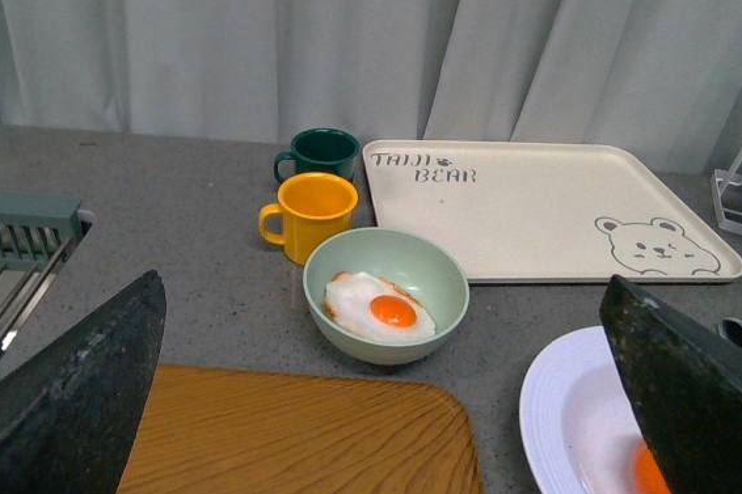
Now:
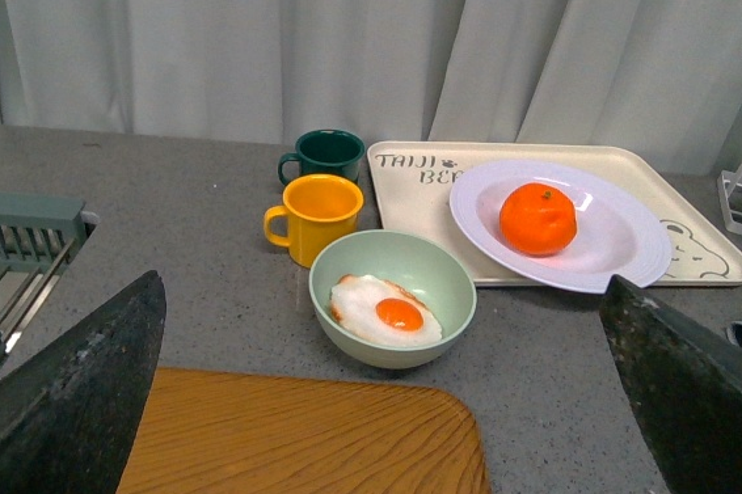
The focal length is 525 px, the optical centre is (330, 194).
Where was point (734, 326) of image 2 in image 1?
[726, 323]
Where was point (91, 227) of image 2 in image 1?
[87, 225]
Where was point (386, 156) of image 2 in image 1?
[381, 155]
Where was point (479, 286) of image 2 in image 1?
[472, 283]
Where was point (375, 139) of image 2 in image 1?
[371, 138]
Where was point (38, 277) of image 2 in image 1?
[35, 275]
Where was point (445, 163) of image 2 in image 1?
[439, 161]
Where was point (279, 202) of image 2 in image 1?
[274, 200]
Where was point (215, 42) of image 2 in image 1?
[211, 41]
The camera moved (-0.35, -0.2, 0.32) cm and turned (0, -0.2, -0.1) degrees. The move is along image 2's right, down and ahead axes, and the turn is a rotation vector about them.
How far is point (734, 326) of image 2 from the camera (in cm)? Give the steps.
Match in image 1: (726, 323)
Lens distortion: small
Without the rotation = (726, 323) rotated by (0, 0.2, 0.1) degrees = (729, 324)
Parallax in x = 729 − 734 = -5 px, too small to triangulate
Depth by eye ≈ 47.7 cm
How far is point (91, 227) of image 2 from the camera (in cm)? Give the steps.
Match in image 1: (87, 225)
Lens distortion: small
Without the rotation = (87, 225) rotated by (0, 0.2, 0.1) degrees = (89, 225)
Parallax in x = 89 − 91 = -2 px, too small to triangulate
Depth by eye ≈ 58.5 cm
